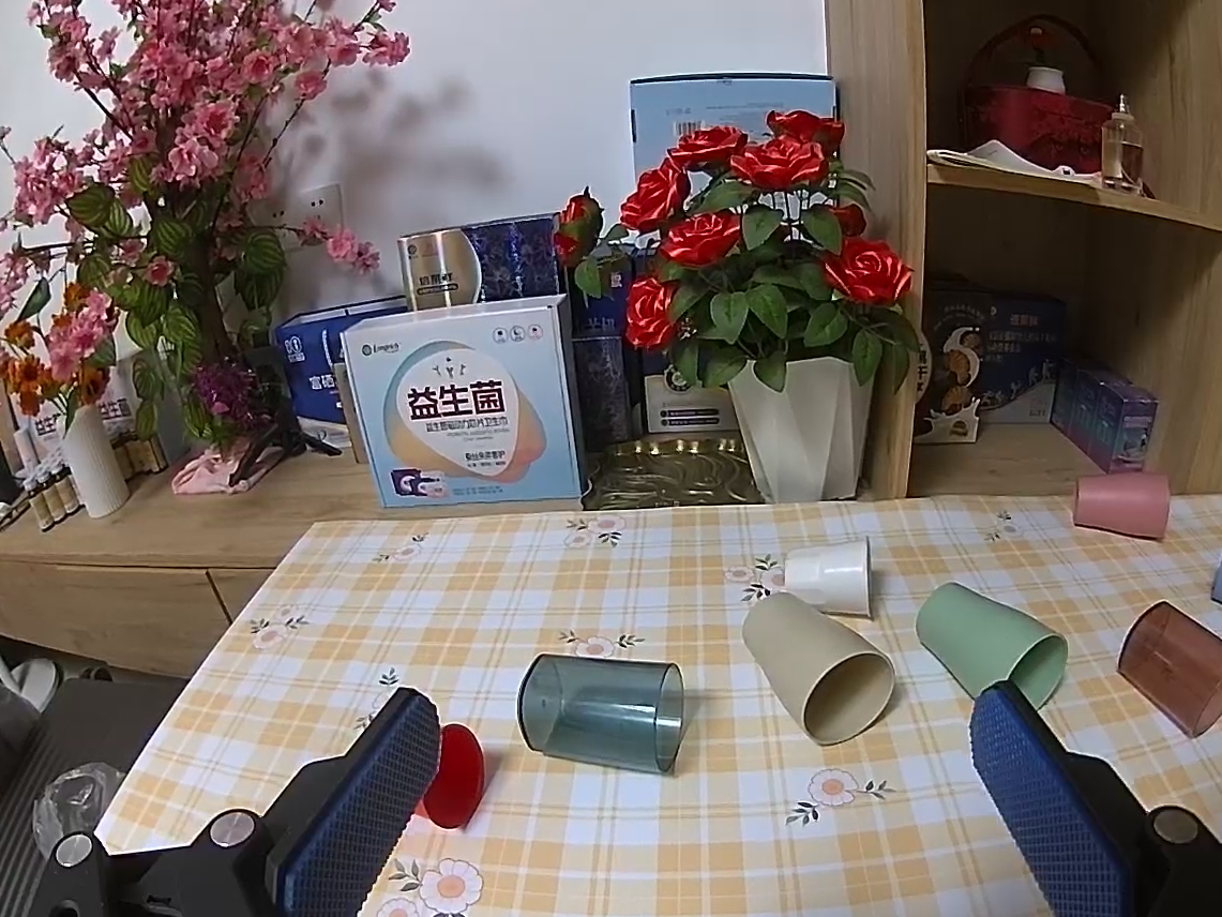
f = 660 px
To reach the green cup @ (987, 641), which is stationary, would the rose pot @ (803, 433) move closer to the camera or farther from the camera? Closer
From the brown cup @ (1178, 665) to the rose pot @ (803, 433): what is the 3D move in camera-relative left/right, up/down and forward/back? Left 23.7 centimeters, up 18.8 centimeters, forward 30.4 centimeters
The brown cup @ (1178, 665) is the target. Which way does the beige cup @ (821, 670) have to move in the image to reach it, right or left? Right
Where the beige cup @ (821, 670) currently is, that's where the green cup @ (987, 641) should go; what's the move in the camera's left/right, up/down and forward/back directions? Left 12.0 centimeters, down 0.8 centimeters, back 2.3 centimeters
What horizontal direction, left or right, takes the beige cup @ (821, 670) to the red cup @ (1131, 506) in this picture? Right
